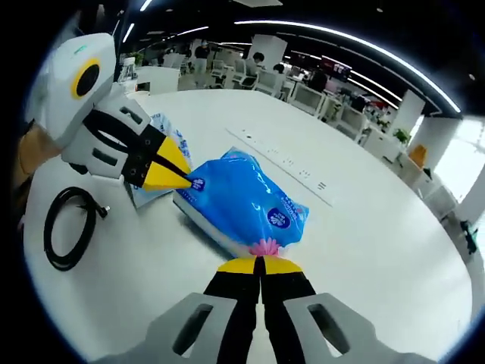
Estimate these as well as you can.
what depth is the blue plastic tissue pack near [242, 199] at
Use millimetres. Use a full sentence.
In this image, the depth of the blue plastic tissue pack near [242, 199] is roughly 138 mm.
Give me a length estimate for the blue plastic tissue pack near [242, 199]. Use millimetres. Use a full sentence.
End to end, the blue plastic tissue pack near [242, 199] spans about 111 mm.
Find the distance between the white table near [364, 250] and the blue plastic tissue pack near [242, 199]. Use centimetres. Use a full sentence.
Taking depth into account, the white table near [364, 250] and the blue plastic tissue pack near [242, 199] are 22.2 cm apart.
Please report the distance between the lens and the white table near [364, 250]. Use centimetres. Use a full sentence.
The estimated depth of the white table near [364, 250] from the camera is 20.4 cm.
